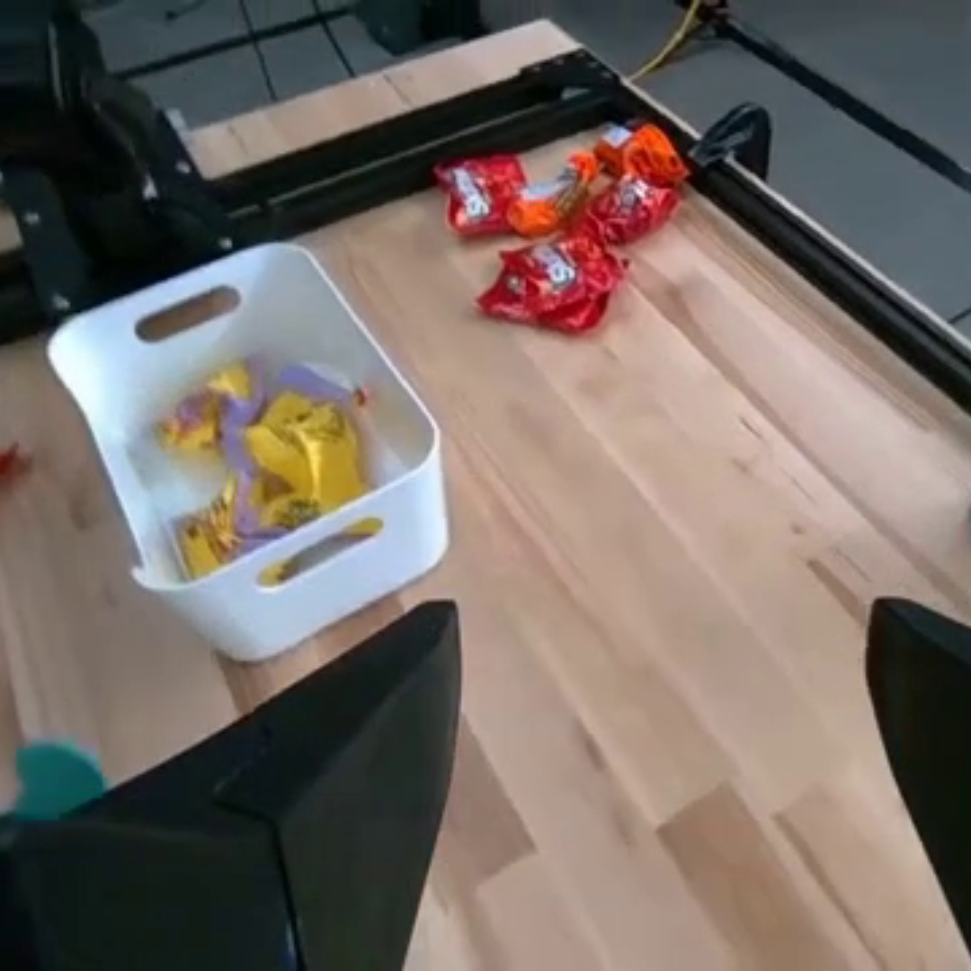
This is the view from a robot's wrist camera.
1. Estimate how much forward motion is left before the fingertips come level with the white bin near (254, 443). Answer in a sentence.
Only counting the approach direction, the white bin near (254, 443) is forward of the fingertip plane by 314 mm.
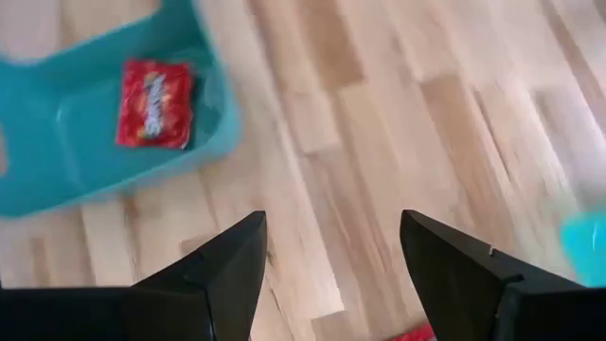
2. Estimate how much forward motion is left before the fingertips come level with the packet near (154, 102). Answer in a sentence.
Only counting the approach direction, the packet near (154, 102) is forward of the fingertip plane by 201 mm.
